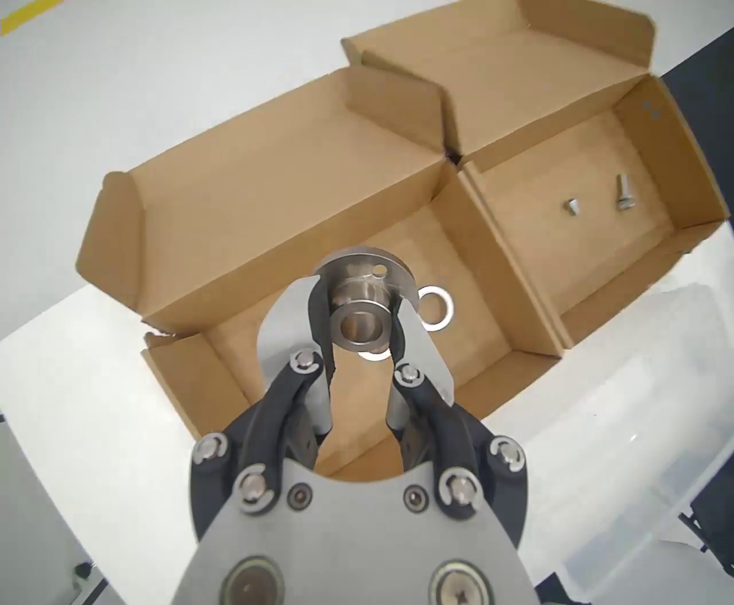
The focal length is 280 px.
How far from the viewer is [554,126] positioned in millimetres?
308

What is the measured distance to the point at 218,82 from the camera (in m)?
0.382

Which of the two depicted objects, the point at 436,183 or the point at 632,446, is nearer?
the point at 436,183

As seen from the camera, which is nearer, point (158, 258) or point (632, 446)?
point (158, 258)

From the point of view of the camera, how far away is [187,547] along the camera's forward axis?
10.73 inches

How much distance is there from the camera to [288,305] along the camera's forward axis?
10.0 centimetres

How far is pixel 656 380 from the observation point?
13.85 inches

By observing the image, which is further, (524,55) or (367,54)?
(524,55)

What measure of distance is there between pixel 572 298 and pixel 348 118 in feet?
1.197

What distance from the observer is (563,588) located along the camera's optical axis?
1.076ft

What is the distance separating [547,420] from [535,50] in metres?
0.489

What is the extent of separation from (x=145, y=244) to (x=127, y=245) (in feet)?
0.091

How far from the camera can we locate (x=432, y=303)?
31.2cm

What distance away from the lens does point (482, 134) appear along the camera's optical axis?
0.263 metres

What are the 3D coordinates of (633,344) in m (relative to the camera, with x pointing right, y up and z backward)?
(0.372, -0.052, -0.347)

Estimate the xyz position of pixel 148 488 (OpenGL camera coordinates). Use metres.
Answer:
(-0.222, -0.194, -0.274)

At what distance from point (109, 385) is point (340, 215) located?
298mm

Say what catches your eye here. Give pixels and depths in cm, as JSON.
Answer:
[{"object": "flanged metal bushing", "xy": [359, 313], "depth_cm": 12.0}]
